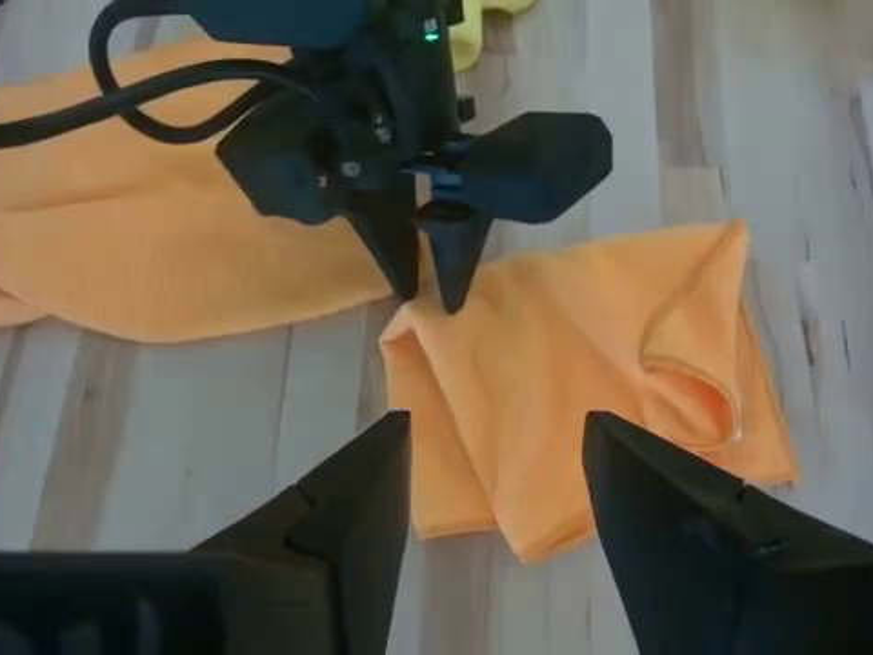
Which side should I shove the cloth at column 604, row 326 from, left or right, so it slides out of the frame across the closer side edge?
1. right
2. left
2
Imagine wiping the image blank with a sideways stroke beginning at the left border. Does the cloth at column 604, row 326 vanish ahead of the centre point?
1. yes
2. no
2
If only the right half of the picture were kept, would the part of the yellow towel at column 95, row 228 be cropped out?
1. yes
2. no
1
